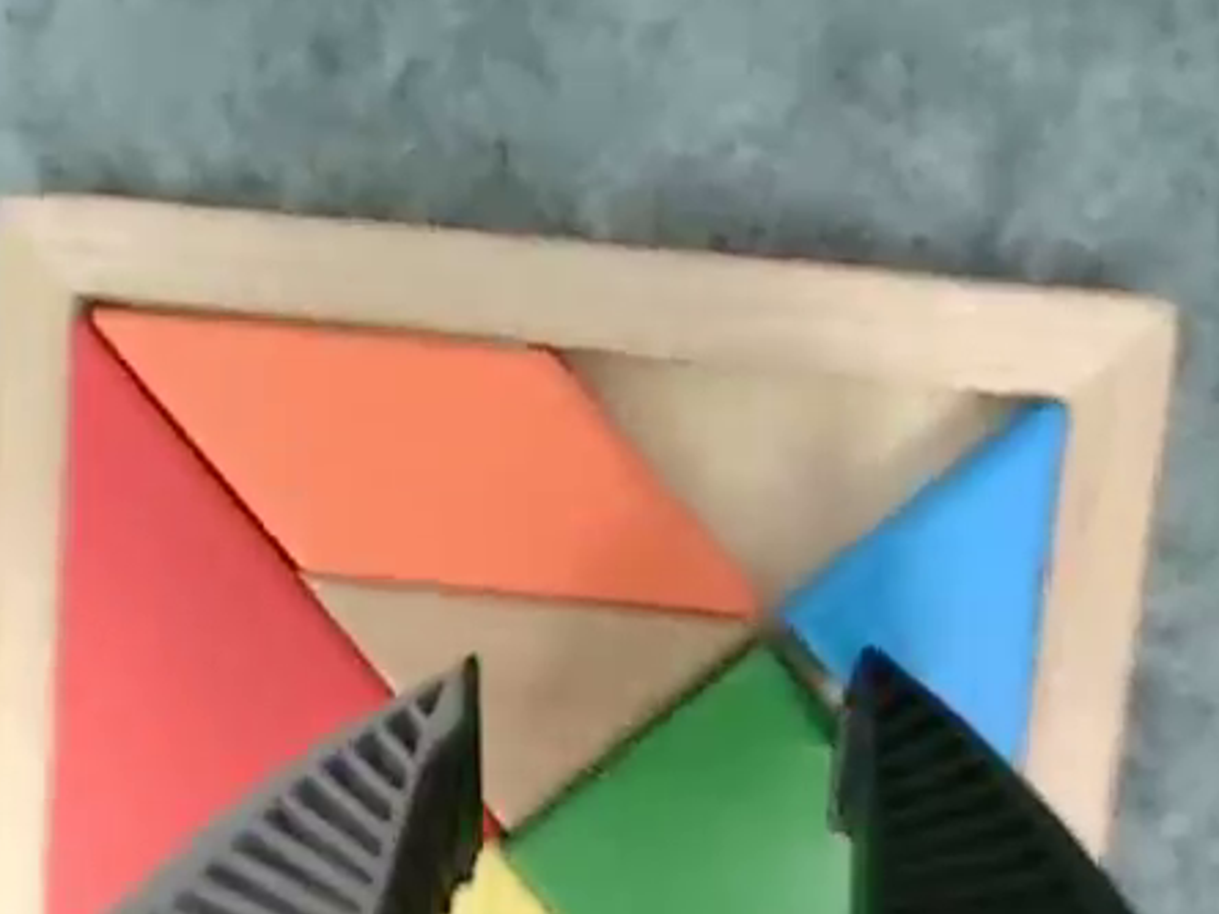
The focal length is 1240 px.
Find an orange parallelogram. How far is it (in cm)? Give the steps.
Position in the image: (424, 451)
Edge pixels: (407, 583), (433, 337)
Span in pixels = √((433 - 407)² + (583 - 337)²) = 247 px
True span ≈ 2.8 cm
Distance from the camera = focal length × true span / span in pixels = 1240 × 2.8 / 247 = 14.1 cm
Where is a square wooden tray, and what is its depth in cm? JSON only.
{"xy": [561, 270], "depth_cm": 13.7}
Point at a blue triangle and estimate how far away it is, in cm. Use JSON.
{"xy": [945, 561], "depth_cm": 13.7}
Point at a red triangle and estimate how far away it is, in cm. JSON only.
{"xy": [174, 629], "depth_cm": 14.7}
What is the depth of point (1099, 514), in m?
0.136
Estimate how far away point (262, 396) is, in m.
0.140
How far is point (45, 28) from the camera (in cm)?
13.7
